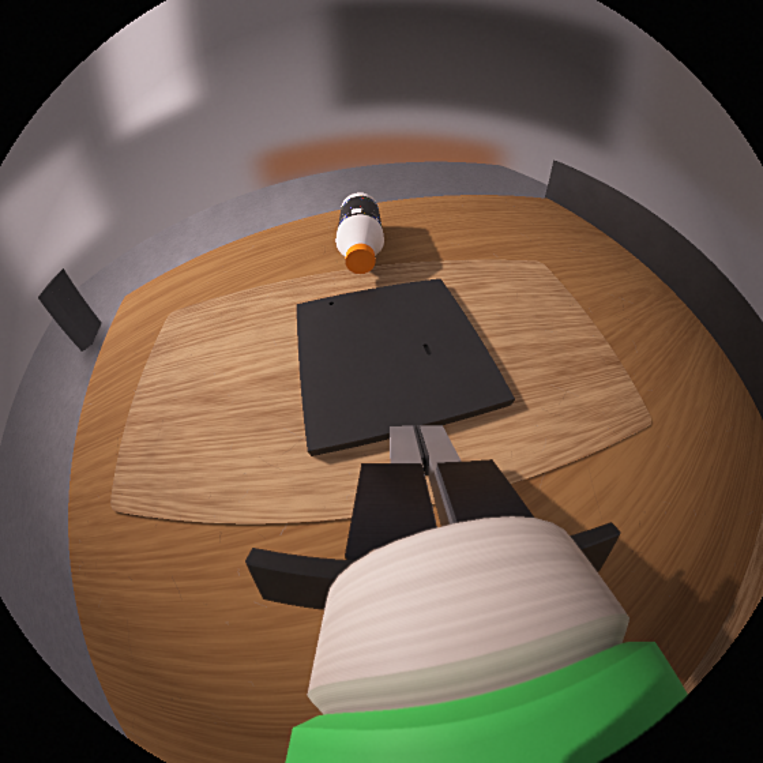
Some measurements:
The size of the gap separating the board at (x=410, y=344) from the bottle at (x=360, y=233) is 0.9 in.
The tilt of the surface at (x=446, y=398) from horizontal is 0 degrees.
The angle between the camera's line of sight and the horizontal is 56 degrees.
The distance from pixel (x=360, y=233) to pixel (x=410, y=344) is 5.5 in.
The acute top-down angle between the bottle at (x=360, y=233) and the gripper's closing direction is 86 degrees.
